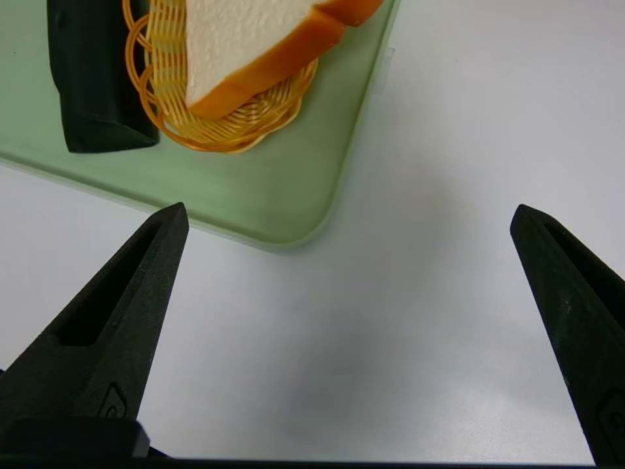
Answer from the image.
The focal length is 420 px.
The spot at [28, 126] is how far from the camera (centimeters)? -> The depth is 32.2 centimeters.
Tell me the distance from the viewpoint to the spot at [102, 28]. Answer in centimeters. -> About 26.8 centimeters.
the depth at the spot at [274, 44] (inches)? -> Depth: 7.8 inches.
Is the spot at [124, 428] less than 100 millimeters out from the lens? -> Yes.
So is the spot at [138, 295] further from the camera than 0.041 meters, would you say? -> Yes.
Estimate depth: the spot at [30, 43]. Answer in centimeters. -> Close to 33.2 centimeters.
